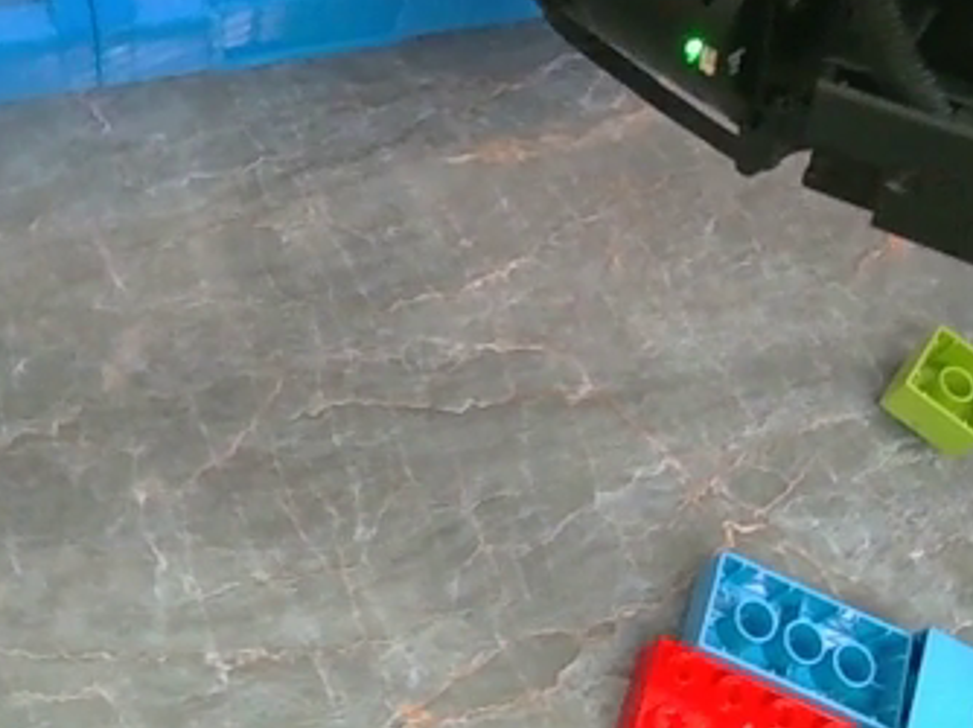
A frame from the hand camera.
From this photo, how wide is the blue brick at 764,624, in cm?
About 3.0 centimeters across.
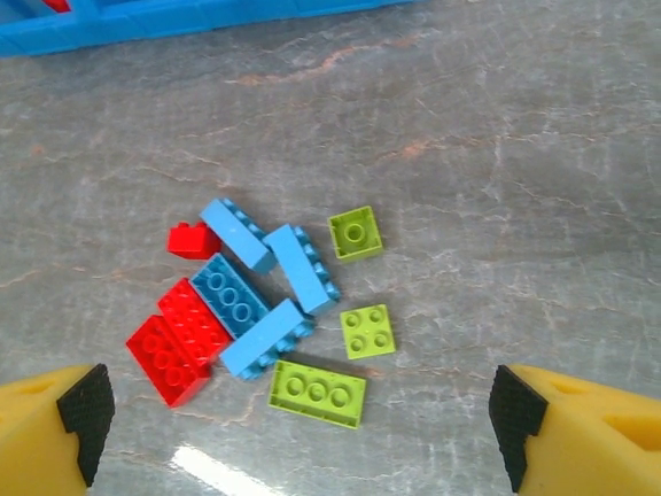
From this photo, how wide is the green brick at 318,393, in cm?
About 3.2 centimeters across.
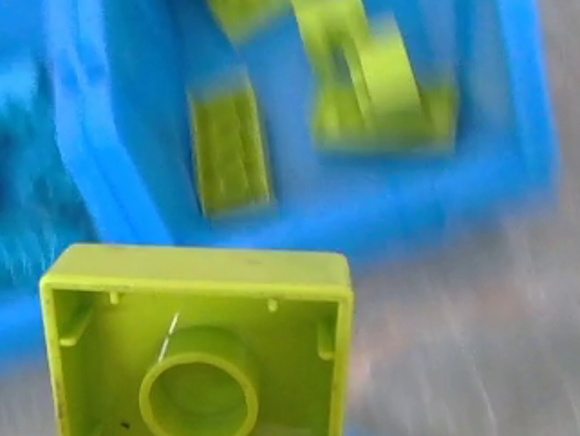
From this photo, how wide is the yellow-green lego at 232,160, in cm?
About 3.4 centimeters across.
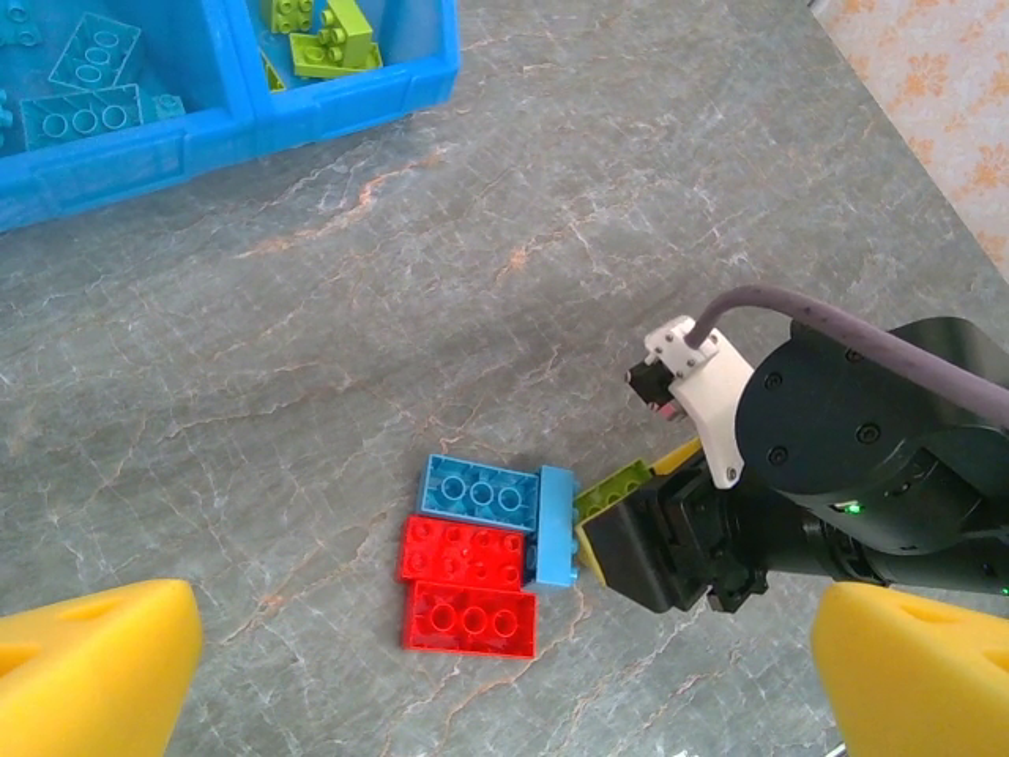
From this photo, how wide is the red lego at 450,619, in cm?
About 3.1 centimeters across.
